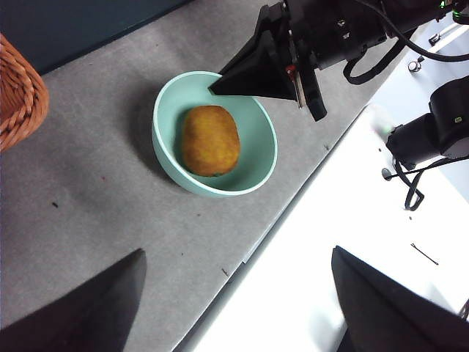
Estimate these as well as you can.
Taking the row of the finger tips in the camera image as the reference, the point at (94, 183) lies above it.
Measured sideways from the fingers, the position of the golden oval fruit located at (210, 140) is 2.8 cm to the left.
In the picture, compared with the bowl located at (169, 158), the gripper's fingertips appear lower.
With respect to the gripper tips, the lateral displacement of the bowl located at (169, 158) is 5.8 cm to the left.
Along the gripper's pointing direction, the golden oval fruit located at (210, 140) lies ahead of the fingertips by 19.4 cm.
